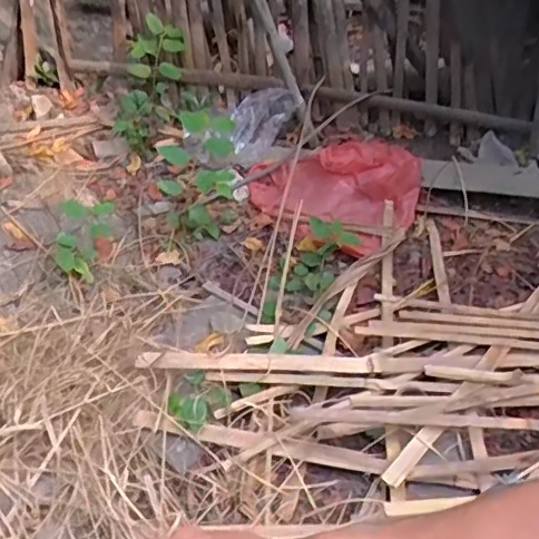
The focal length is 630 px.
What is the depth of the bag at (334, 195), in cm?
144.5
